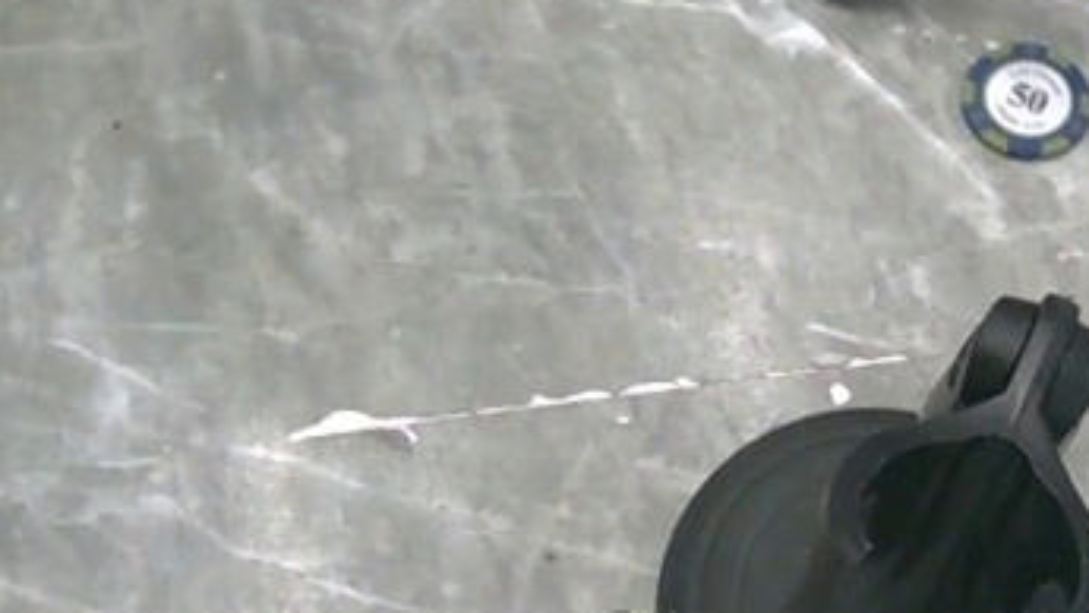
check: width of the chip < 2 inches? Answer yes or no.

yes

